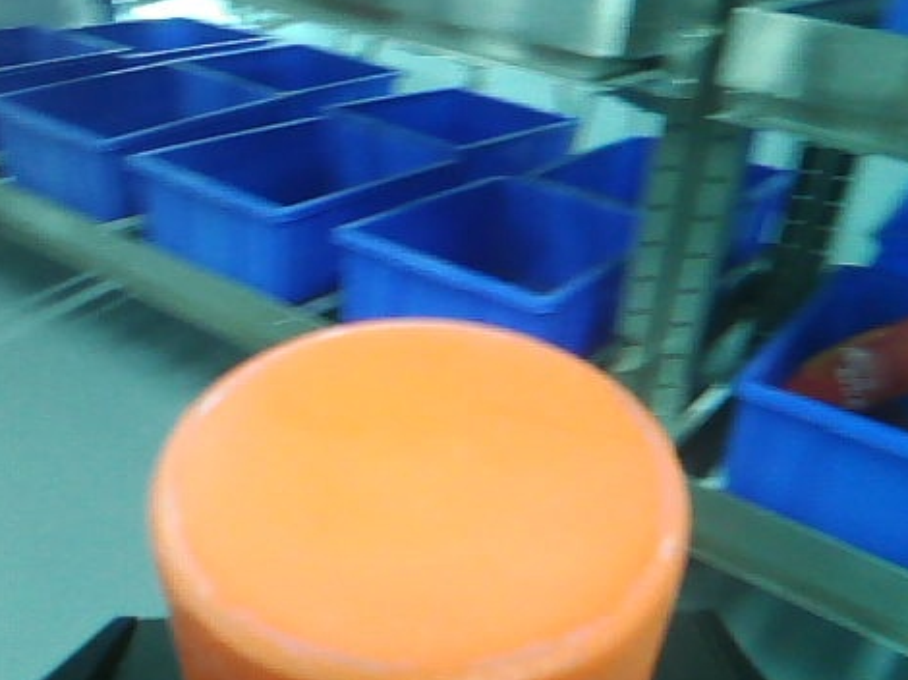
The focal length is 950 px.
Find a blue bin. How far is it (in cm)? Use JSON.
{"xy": [522, 254], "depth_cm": 165.3}
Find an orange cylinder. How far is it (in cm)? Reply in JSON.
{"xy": [418, 522], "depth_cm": 8.9}
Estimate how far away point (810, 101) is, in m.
0.881
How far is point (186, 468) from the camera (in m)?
0.095
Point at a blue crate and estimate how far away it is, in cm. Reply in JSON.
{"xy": [248, 205], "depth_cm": 147.4}
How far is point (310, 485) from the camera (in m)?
0.092
